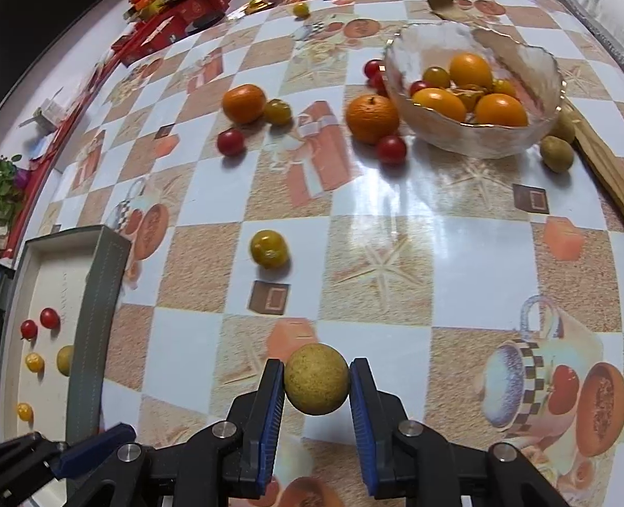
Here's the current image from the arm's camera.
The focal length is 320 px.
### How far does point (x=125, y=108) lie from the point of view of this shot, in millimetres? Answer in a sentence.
Point (x=125, y=108) is at a depth of 386 millimetres.

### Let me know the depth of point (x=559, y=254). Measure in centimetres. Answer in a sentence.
Relative to the camera, point (x=559, y=254) sits at a depth of 14.6 centimetres.

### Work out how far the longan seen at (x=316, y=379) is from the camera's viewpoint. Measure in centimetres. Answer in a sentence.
Relative to the camera, the longan seen at (x=316, y=379) sits at a depth of 10.7 centimetres.

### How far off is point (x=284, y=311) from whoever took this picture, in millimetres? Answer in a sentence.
Point (x=284, y=311) sits 184 millimetres from the camera.

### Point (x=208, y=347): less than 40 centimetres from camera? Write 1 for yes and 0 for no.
1

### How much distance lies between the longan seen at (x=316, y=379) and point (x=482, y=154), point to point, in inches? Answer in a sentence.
The vector from the longan seen at (x=316, y=379) to point (x=482, y=154) has a length of 6.2 inches.

